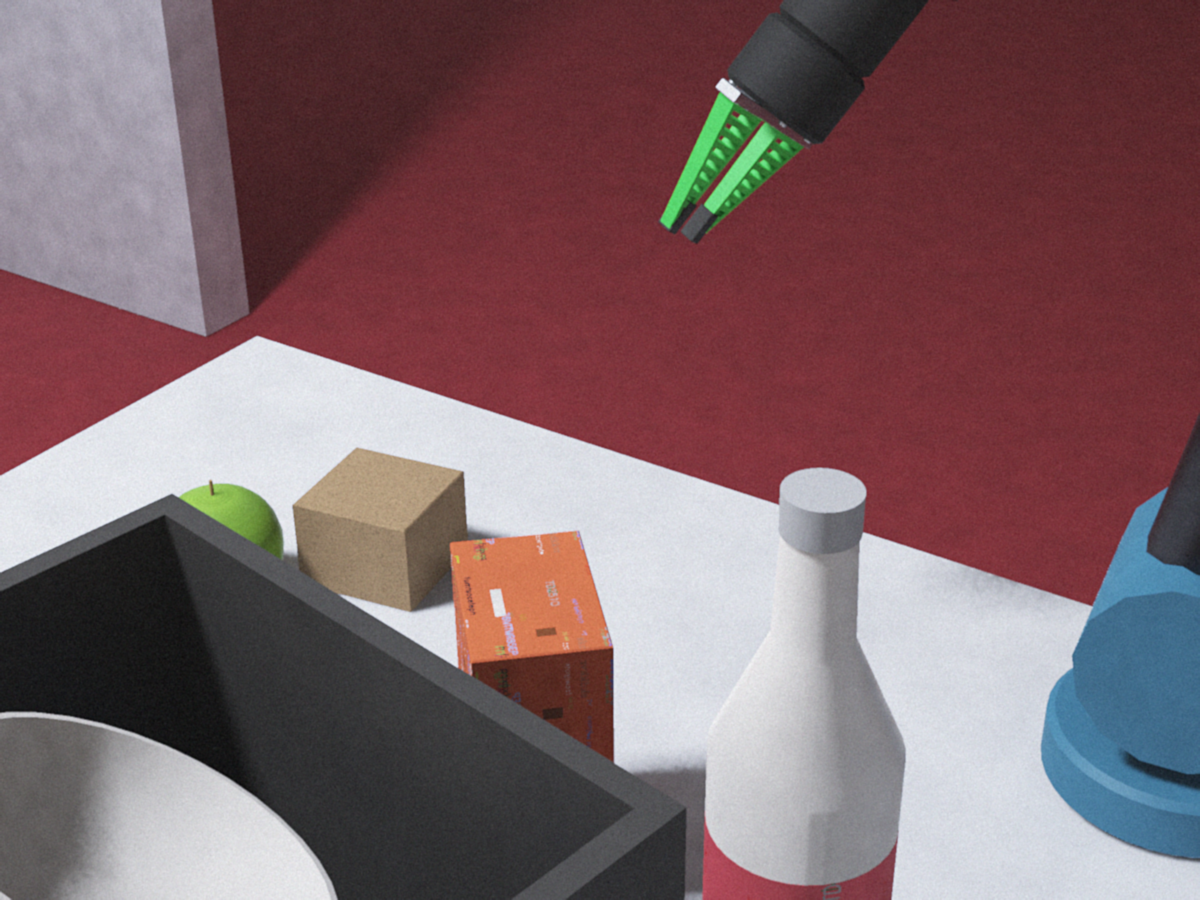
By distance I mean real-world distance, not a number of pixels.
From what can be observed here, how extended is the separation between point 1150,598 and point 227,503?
20.94 inches

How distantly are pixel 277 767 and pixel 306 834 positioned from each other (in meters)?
0.033

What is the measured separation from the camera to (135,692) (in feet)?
2.559

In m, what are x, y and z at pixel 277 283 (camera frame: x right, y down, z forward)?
(-0.572, -0.295, 3.107)

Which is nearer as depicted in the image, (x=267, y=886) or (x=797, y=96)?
(x=267, y=886)

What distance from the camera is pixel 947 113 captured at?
3848 mm

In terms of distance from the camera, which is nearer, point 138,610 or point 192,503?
point 138,610

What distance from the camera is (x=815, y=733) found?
0.637m

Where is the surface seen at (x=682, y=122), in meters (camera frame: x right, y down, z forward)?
(0.180, -0.713, 3.812)

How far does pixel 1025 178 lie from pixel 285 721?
3.006 m

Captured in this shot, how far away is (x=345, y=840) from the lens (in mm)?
754

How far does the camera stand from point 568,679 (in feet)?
2.566

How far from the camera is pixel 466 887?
695 millimetres

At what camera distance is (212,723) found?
803 millimetres

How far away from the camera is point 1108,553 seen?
7.681 ft

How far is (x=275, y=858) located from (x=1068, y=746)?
0.435 m

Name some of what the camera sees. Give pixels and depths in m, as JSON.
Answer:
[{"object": "bottle", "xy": [807, 727], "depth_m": 0.637}]

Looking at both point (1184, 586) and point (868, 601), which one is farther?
point (868, 601)
